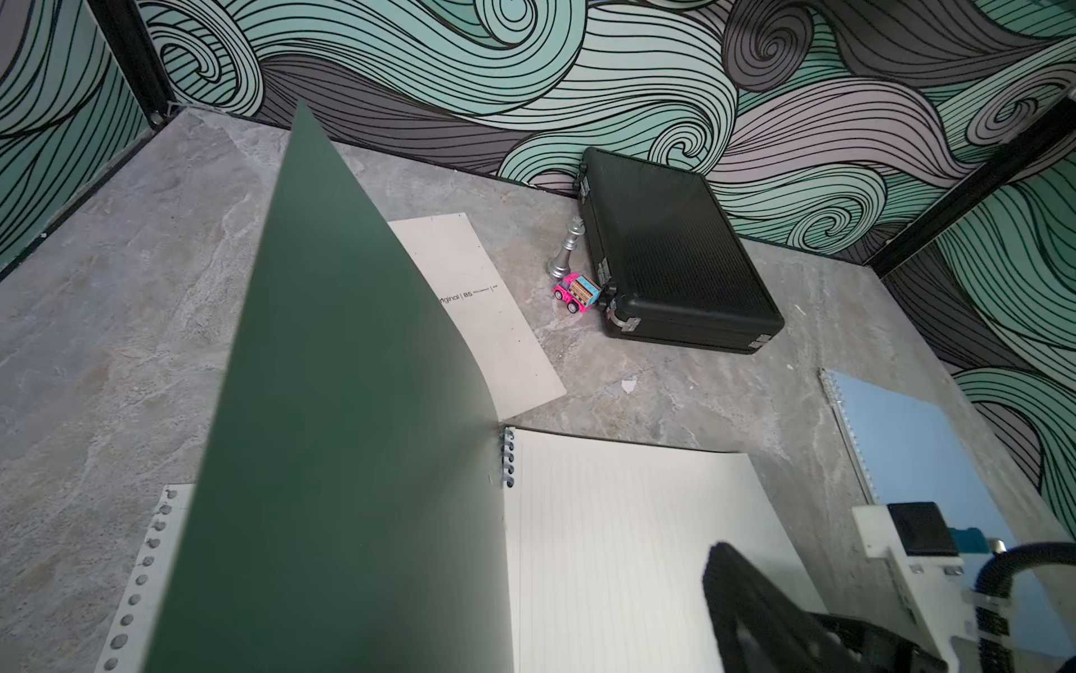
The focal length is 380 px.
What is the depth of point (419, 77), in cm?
49.6
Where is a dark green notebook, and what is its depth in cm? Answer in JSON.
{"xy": [342, 566], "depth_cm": 8.3}
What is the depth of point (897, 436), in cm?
46.9
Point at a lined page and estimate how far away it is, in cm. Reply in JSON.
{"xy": [618, 515], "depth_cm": 32.6}
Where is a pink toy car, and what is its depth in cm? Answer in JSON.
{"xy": [573, 290], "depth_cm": 43.3}
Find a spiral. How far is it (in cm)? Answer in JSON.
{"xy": [771, 29], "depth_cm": 47.1}
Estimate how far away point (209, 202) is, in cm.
40.3
